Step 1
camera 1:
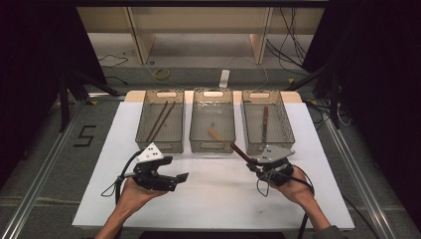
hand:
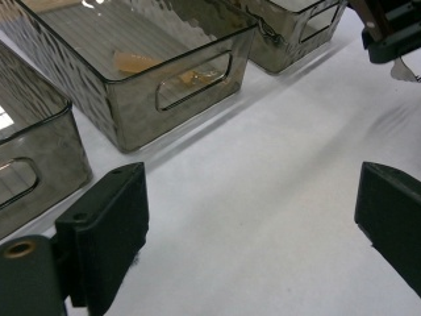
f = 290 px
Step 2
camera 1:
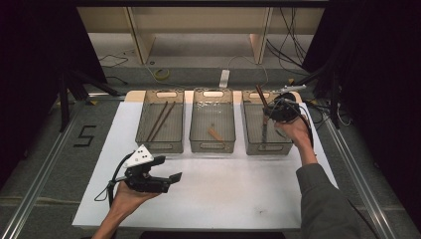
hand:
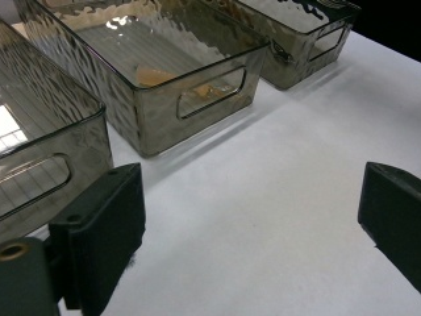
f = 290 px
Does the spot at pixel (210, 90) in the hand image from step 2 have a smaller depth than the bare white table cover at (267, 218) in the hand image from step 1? no
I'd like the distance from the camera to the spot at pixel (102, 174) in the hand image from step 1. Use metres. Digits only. 0.233
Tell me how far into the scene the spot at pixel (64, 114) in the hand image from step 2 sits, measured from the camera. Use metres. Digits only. 0.259
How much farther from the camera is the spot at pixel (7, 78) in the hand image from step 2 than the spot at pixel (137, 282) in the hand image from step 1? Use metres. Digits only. 0.127
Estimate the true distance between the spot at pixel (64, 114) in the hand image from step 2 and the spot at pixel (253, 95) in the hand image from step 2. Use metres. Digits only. 0.189
